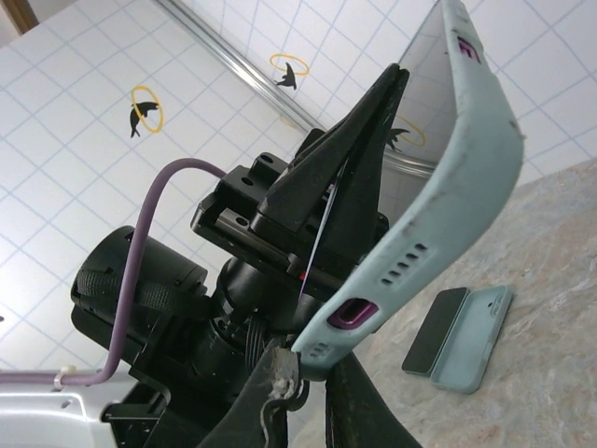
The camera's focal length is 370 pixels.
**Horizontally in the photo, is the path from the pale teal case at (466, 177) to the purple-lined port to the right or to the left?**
Left

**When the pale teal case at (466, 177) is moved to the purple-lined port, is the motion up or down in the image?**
Down

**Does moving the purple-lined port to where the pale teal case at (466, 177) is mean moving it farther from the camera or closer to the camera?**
Closer

